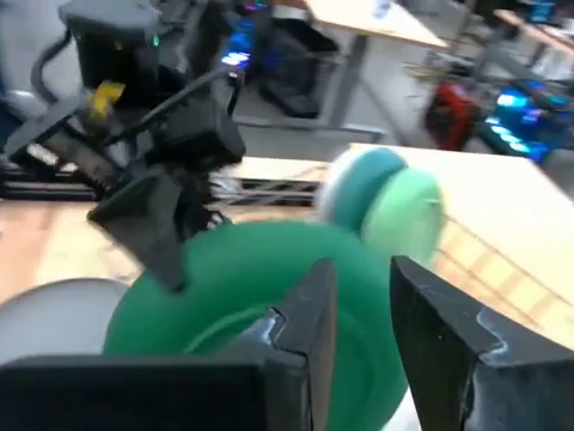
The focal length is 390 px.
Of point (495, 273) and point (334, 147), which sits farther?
point (334, 147)

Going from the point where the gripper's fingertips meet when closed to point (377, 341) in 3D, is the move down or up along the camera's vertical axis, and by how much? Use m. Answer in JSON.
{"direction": "down", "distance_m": 0.074}

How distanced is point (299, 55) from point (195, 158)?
2451 mm

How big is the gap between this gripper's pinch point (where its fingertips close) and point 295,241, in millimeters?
159

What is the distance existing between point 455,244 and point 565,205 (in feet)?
1.881

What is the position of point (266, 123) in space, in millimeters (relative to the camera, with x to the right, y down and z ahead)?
(-134, -614, 2620)

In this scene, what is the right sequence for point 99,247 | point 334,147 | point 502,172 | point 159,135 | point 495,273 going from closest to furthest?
point 159,135
point 99,247
point 495,273
point 502,172
point 334,147

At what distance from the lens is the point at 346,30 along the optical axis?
223.5 centimetres

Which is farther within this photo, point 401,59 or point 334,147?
point 401,59

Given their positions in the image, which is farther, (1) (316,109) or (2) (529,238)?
(1) (316,109)

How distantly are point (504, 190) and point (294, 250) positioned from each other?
113.3cm

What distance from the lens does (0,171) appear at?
0.742 metres

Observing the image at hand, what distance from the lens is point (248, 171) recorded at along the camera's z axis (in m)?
0.959

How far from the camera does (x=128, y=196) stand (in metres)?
0.266

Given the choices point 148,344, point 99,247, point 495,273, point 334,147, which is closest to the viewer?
point 148,344

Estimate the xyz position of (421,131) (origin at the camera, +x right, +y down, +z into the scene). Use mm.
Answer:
(1076, -672, 3008)

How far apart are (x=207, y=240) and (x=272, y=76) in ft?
9.140

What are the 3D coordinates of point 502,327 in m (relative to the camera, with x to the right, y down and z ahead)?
(0.037, 0.019, 0.063)

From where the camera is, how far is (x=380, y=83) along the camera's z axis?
3.527m

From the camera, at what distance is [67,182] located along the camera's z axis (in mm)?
803

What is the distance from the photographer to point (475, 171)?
122.0cm

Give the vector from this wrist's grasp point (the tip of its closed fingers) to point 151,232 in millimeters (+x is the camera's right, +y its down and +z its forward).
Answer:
(-108, -7, 156)

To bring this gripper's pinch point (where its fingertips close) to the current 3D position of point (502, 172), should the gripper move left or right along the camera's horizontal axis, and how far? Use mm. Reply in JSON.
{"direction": "right", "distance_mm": 713}

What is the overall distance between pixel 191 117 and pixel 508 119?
332.6 centimetres

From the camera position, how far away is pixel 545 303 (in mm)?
827

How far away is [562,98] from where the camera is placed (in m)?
2.722

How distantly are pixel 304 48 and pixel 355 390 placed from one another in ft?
8.203
